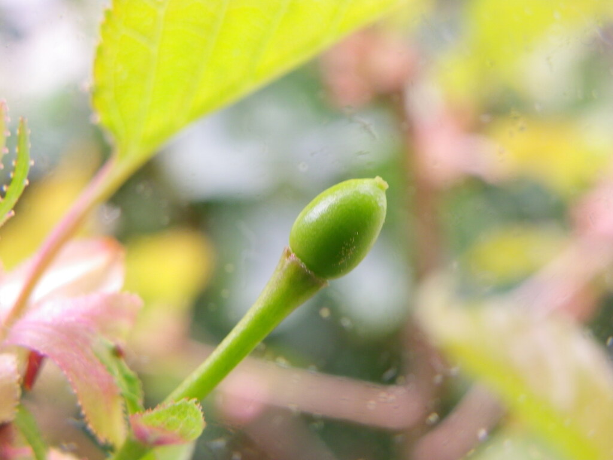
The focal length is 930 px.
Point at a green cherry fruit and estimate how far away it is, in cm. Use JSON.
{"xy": [339, 227], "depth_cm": 6.2}
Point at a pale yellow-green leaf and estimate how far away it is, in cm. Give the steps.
Location: (513, 253)
Edges: (467, 265), (564, 236)
Size in pixels = √((564 − 467)² + (265 − 236)²) = 101 px
Actual size ≈ 1.8 cm
Depth = focal length × actual size / size in pixels = 930 × 1.8 / 101 = 16.6 cm
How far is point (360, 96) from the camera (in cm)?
16.0
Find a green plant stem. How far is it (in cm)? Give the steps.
Location: (254, 326)
Edges: (167, 402), (306, 269)
Size in pixels = √((306 − 167)² + (402 − 269)²) = 192 px
Actual size ≈ 1.4 cm
Depth = focal length × actual size / size in pixels = 930 × 1.4 / 192 = 6.8 cm
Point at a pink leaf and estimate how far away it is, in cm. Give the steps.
Location: (78, 350)
Edges: (63, 300), (118, 442)
Size in pixels = √((118 − 63)² + (442 − 300)²) = 152 px
Actual size ≈ 1.2 cm
Depth = focal length × actual size / size in pixels = 930 × 1.2 / 152 = 7.3 cm
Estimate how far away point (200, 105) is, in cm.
8.3
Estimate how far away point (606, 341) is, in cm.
12.0
